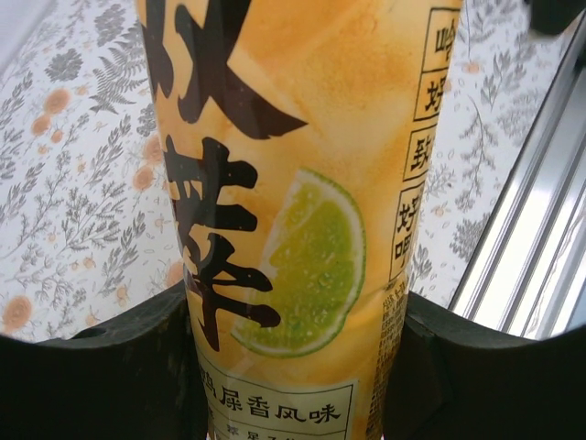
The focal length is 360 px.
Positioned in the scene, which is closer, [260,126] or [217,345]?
[260,126]

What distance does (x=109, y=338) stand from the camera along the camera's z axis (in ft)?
0.224

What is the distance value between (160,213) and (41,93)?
29.1 cm

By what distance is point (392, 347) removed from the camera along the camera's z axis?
81mm

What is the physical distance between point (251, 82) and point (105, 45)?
590 millimetres

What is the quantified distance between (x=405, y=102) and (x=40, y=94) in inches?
24.68

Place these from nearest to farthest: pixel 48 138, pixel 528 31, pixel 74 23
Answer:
pixel 528 31
pixel 48 138
pixel 74 23

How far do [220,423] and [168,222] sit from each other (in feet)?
1.169

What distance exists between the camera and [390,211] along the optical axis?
6.2 cm

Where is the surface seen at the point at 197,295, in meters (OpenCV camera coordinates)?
(-0.019, 0.016, 0.075)

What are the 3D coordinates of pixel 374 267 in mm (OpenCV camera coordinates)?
(15, 8, 66)

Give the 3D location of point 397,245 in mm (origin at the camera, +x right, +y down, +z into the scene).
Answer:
(20, 5, 68)

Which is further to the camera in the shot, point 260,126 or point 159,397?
point 159,397

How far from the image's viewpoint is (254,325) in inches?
2.73

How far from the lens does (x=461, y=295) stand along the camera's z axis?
338 millimetres

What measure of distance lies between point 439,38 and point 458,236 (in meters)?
0.334

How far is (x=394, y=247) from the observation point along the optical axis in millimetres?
67

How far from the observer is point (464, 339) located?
2.70 inches

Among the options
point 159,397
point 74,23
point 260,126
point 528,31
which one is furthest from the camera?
point 74,23

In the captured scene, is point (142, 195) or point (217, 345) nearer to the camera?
point (217, 345)

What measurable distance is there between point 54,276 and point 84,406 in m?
0.462

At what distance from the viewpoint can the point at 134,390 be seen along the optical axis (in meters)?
0.065

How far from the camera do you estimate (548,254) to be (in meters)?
0.332
